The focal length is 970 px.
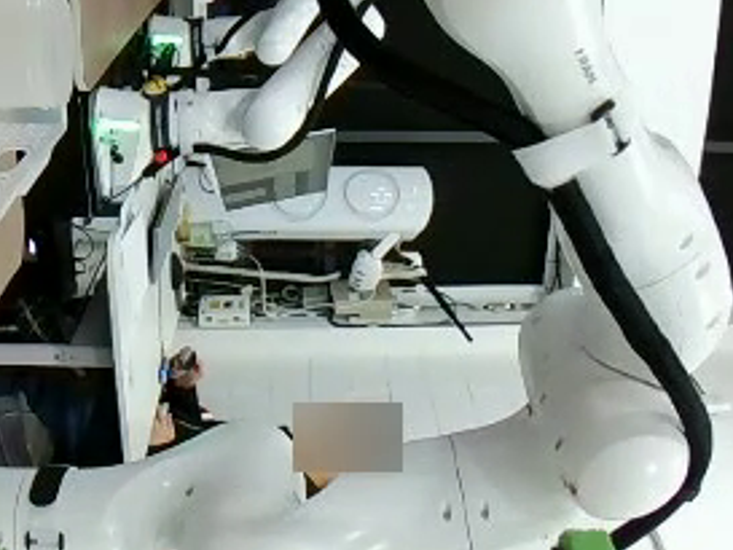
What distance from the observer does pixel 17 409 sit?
2.317 meters

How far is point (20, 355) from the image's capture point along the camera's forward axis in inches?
78.82

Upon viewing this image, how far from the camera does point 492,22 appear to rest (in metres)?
0.520

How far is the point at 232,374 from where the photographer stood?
15.538ft

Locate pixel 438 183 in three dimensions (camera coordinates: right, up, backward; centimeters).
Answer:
(36.5, 45.5, -484.4)

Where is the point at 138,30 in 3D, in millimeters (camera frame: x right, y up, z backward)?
(-549, 598, -2277)

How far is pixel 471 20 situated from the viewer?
0.524 meters

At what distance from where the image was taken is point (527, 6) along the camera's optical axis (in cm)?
51.0

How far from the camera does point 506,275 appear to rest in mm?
5160

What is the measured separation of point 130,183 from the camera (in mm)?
1900

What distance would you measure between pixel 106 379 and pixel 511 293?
320.3 cm

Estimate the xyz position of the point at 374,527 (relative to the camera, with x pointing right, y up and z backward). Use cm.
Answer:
(0.8, -20.3, -76.7)

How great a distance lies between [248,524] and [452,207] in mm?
4233

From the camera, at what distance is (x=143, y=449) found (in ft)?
7.311
